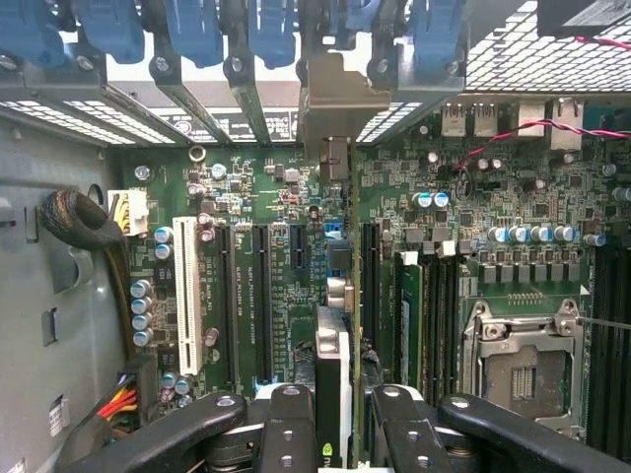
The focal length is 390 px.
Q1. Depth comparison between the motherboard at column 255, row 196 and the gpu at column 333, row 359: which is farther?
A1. motherboard

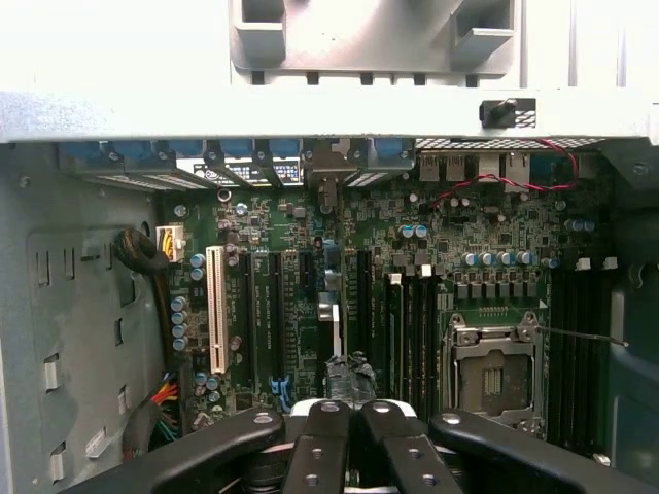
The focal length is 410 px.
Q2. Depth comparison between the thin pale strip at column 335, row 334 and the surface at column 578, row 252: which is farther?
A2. surface at column 578, row 252

